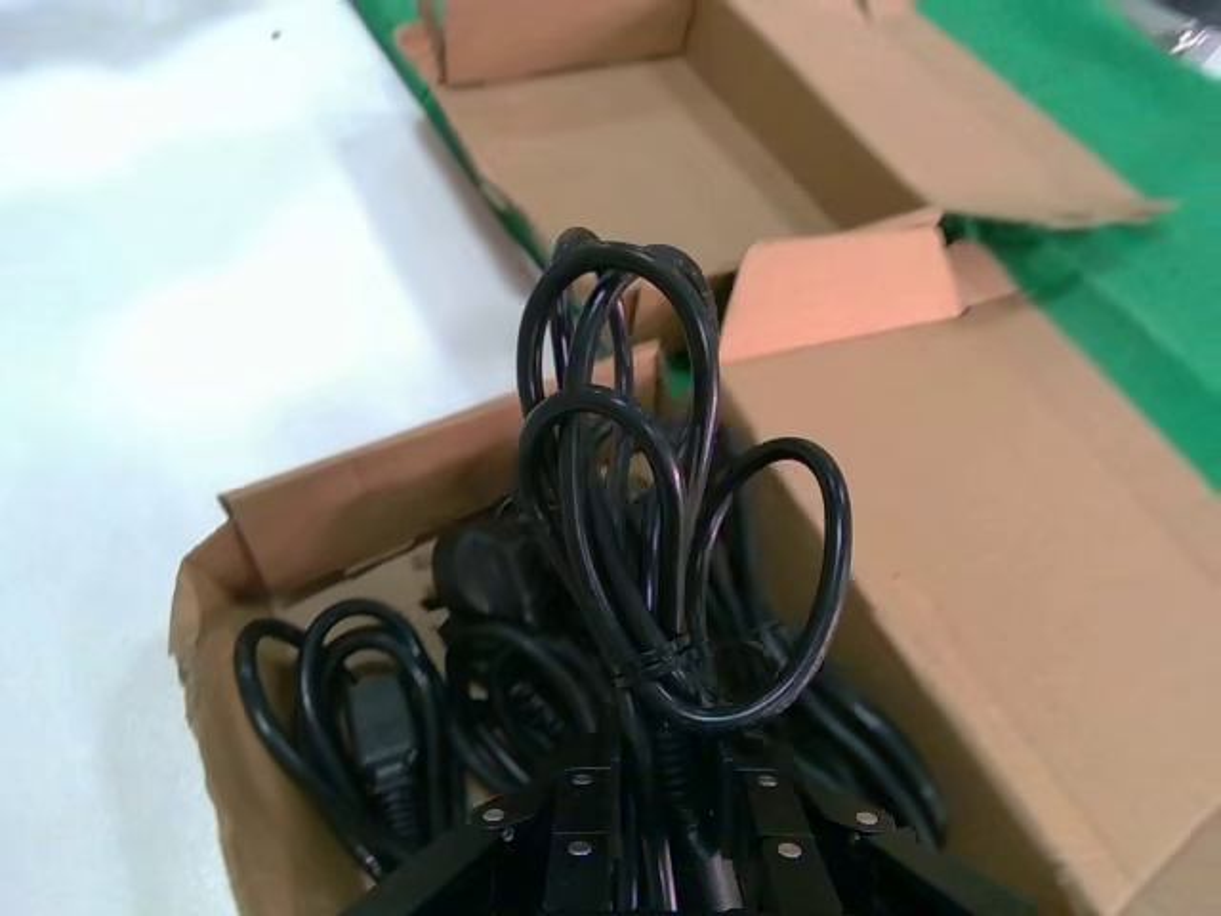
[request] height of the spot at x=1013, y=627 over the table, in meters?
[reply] It's 0.028 metres up.
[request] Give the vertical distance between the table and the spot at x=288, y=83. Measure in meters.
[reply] It's 0.000 metres up.
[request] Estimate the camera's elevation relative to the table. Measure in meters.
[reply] The camera is at 0.288 metres.
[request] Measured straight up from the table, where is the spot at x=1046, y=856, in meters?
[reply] Its height is 0.040 metres.
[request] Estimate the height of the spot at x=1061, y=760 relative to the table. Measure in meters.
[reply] It's 0.037 metres up.
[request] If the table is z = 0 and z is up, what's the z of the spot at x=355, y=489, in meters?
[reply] It's 0.046 metres up.
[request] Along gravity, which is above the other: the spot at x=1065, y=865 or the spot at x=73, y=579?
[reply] It's the spot at x=1065, y=865.
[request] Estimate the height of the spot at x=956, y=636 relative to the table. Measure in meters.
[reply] It's 0.036 metres up.
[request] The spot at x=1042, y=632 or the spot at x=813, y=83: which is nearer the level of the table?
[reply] It's the spot at x=1042, y=632.
